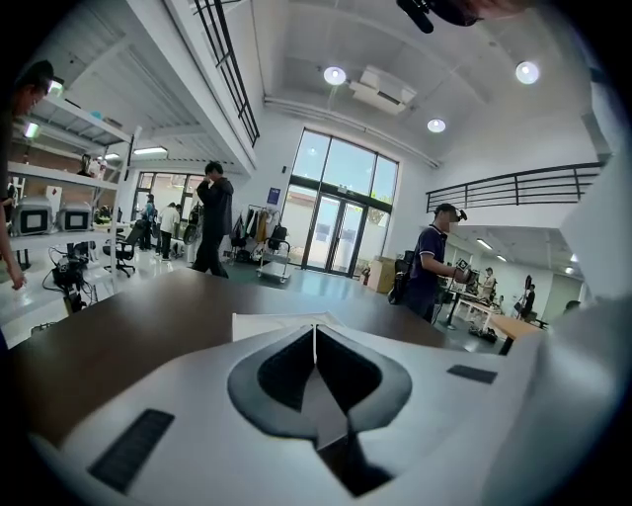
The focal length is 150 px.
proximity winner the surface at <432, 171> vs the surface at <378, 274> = The surface at <378, 274>
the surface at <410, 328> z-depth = 0.55 m
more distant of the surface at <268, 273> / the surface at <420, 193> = The surface at <420, 193>
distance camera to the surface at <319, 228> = 4.71 m
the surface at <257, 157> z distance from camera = 3.86 m
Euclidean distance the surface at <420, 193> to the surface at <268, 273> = 5.80 m
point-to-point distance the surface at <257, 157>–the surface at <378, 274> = 4.91 m
